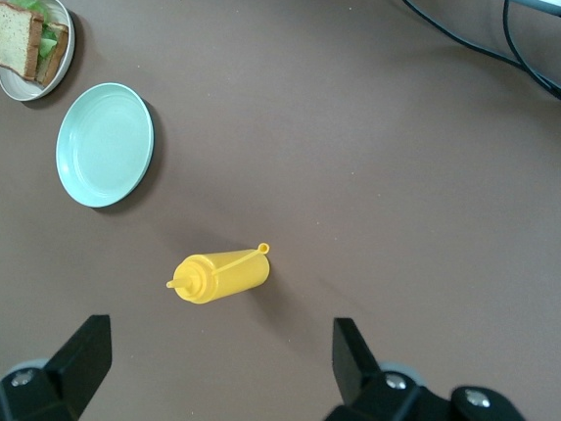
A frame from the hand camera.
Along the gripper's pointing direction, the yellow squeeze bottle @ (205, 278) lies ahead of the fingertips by 186 millimeters.
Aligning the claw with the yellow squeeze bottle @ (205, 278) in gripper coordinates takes 30 millimeters to the left and 47 millimeters down.
